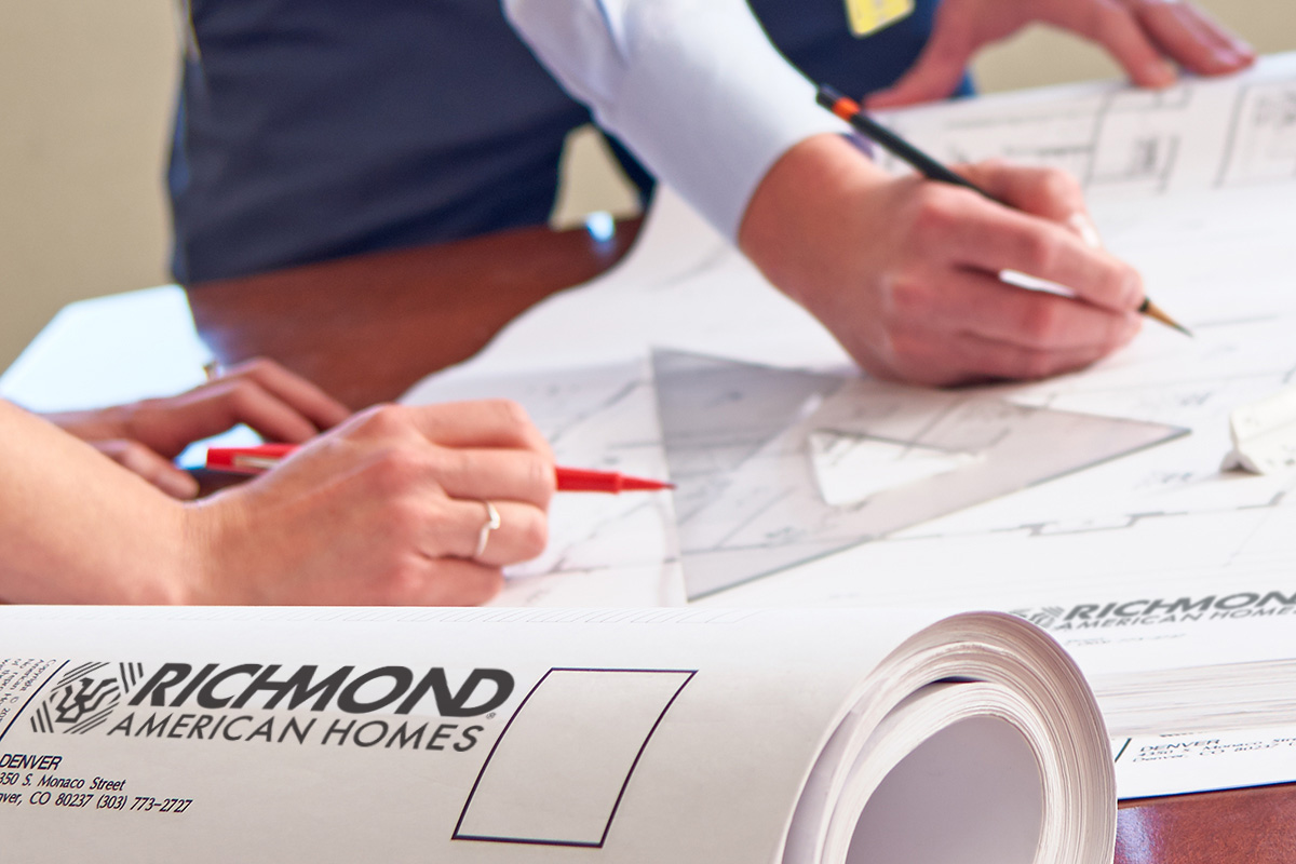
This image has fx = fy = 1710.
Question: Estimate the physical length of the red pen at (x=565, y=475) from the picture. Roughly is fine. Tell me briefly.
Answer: 0.14 m, roughly.

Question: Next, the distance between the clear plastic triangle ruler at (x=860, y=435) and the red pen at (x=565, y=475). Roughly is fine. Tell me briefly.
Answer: That's roughly 0.09 m.

